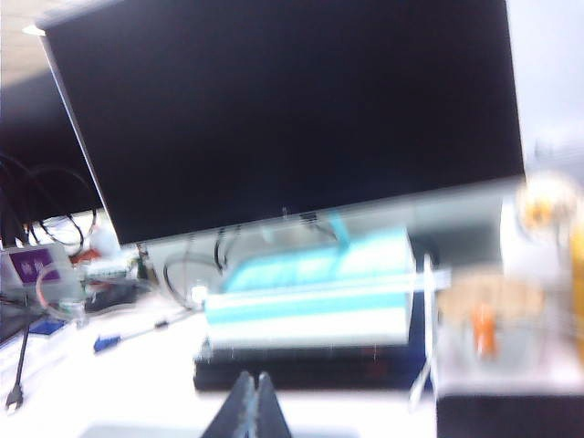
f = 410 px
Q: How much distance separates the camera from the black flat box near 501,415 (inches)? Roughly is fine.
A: Approx. 15 in.
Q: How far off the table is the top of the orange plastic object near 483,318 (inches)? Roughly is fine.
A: Approx. 4 in.
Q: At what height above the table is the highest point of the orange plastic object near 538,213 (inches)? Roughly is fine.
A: Approx. 6 in.
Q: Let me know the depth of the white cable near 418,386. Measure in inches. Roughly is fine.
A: Approx. 17 in.
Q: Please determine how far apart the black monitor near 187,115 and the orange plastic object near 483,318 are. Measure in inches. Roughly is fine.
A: Approx. 16 in.
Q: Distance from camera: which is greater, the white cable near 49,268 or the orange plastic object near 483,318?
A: The white cable.
